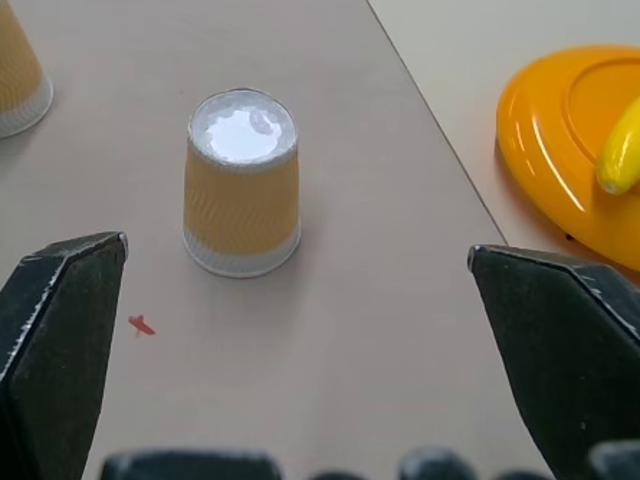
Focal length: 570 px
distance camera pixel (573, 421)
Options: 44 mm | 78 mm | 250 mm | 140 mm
78 mm
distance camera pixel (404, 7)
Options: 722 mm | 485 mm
485 mm
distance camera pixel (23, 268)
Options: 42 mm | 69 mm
69 mm
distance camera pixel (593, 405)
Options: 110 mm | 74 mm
74 mm
